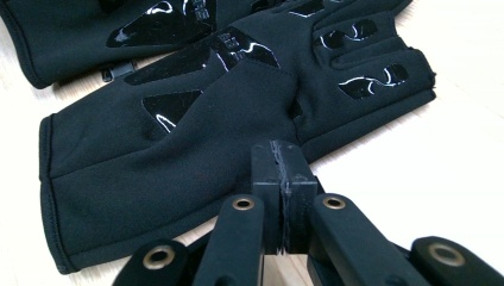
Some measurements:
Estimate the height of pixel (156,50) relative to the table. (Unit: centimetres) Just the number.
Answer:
0.0
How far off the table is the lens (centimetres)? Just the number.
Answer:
11.4
